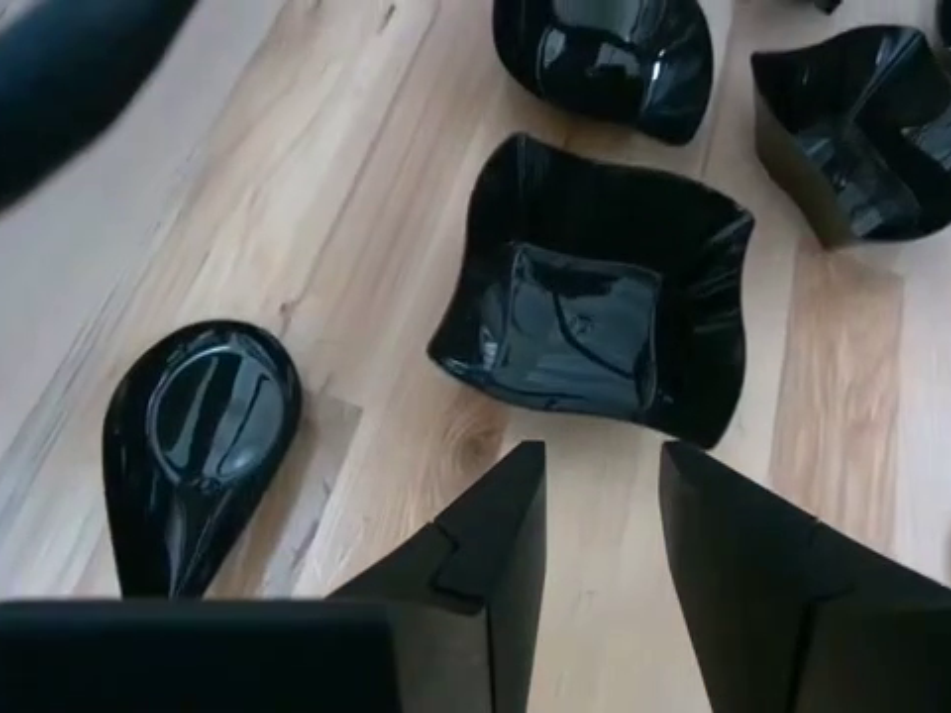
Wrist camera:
Would you say the gripper sits to the left of the teardrop spoon-like dish located at (195, 428)?
[A] Yes
[B] No
Answer: [B] No
Given the wavy square plate located at (593, 298), is the teardrop spoon-like dish located at (195, 428) left or right of it in the image?
[A] right
[B] left
Answer: [B] left
On screen, must the wavy square plate located at (593, 298) move down or up to reach the teardrop spoon-like dish located at (195, 428)?
[A] down
[B] up
Answer: [A] down
Would a 0.05 m forward shift leave the gripper's fingertips short of the teardrop spoon-like dish located at (195, 428)?
[A] No
[B] Yes
Answer: [B] Yes
